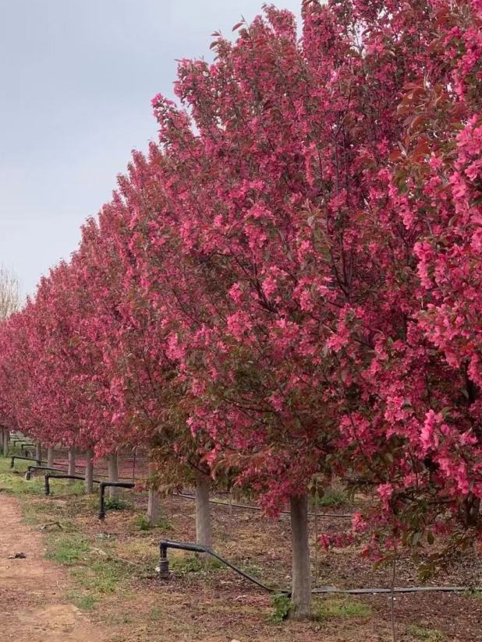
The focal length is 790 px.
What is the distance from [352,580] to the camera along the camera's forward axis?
11.9m

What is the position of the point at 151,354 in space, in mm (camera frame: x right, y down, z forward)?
(-1304, 483, 11581)

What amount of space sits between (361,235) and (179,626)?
18.7 feet

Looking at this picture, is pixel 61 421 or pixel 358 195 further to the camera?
pixel 61 421

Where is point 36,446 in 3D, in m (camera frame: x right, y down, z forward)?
(-10.77, 6.62, 41.96)

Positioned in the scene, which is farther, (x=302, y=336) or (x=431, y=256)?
(x=302, y=336)

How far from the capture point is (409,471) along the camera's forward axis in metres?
5.20

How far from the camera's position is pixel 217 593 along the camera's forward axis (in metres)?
10.9

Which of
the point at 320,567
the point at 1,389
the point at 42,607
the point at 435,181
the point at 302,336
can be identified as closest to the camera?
the point at 435,181

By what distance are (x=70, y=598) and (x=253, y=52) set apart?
288 inches

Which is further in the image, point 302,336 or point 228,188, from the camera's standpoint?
point 228,188

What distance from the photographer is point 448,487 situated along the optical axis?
15.0 ft

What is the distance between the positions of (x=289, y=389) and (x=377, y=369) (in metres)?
1.34

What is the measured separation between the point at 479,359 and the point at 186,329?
3.78 m

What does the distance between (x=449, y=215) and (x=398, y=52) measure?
1.87 meters

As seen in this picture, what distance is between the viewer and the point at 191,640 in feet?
27.9

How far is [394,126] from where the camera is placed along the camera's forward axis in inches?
247

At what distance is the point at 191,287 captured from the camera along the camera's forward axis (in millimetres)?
8129

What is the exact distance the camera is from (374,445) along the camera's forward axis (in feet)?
18.1

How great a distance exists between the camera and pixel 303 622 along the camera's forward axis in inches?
364

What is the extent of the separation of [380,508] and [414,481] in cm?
40

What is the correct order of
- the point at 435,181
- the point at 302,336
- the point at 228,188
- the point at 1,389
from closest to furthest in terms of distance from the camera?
the point at 435,181 → the point at 302,336 → the point at 228,188 → the point at 1,389

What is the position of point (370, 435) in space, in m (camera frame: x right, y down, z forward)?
(0.91, 0.80, 5.52)
